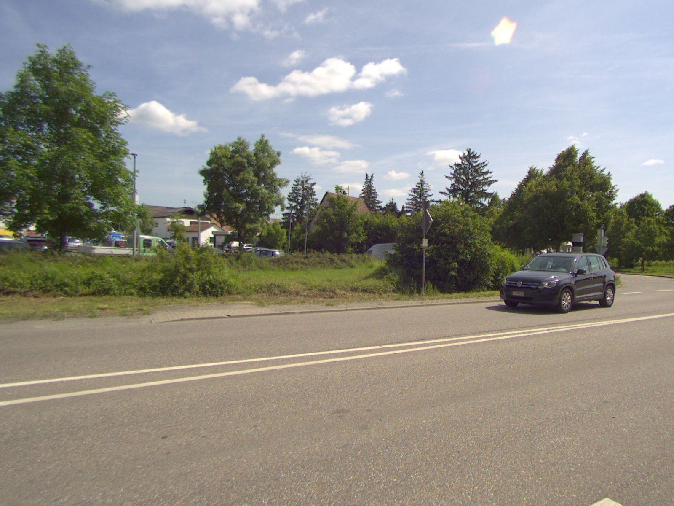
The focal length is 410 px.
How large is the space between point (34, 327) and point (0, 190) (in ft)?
41.4

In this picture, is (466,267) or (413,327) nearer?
(413,327)

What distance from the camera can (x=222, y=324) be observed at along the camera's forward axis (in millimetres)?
8138

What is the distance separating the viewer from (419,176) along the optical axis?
71.4m

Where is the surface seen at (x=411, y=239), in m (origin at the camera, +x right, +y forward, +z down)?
(4.42, 24.45, -0.78)

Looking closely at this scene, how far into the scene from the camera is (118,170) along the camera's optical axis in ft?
60.6

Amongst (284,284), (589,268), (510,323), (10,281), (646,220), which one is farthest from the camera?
(646,220)

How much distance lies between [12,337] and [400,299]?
894 cm

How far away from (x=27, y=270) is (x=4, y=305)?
12.3 ft

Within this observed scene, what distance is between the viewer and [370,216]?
53259 mm

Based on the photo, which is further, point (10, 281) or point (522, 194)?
point (522, 194)

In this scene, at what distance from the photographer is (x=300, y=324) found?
842 cm

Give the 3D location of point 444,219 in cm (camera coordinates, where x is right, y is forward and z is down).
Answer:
(544, 2076, -162)

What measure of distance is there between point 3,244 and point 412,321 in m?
16.6

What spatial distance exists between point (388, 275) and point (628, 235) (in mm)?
67671

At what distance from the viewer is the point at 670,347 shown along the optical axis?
6.72 m

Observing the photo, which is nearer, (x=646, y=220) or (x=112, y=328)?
(x=112, y=328)

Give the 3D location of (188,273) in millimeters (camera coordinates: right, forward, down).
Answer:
(-5124, 14606, 671)

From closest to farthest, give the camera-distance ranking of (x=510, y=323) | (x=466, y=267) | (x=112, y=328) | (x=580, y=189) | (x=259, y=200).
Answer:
(x=112, y=328) < (x=510, y=323) < (x=466, y=267) < (x=259, y=200) < (x=580, y=189)

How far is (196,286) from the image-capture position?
14.7 metres

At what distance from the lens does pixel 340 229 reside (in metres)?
38.1

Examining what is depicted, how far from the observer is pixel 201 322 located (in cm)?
837

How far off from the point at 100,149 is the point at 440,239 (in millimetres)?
16403
